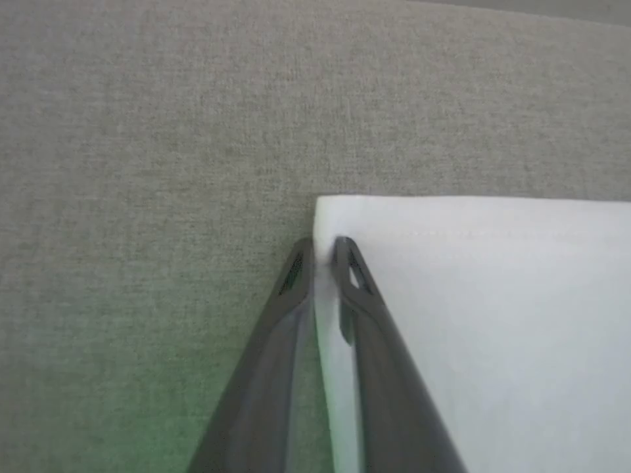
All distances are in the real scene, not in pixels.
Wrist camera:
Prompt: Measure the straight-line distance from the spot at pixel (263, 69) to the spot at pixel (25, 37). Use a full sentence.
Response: The actual distance between the spot at pixel (263, 69) and the spot at pixel (25, 37) is close to 0.085m.

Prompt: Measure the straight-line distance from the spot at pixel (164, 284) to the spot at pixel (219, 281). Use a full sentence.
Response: The actual distance between the spot at pixel (164, 284) and the spot at pixel (219, 281) is close to 0.017m.

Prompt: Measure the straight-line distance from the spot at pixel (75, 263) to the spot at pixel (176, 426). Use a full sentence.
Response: The actual distance between the spot at pixel (75, 263) and the spot at pixel (176, 426) is close to 0.059m.

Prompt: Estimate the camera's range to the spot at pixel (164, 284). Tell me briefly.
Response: The spot at pixel (164, 284) sits 0.101m from the camera.

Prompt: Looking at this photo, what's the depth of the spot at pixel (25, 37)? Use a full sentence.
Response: From where the picture was taken, the spot at pixel (25, 37) is about 0.105m away.

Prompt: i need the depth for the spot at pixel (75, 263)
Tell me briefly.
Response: The spot at pixel (75, 263) sits 0.099m from the camera.

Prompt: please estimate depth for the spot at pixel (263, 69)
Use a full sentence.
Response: As far as I can tell, the spot at pixel (263, 69) is 0.112m from the camera.

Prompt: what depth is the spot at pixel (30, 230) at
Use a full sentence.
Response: From the viewpoint of this photo, the spot at pixel (30, 230) is 0.099m away.

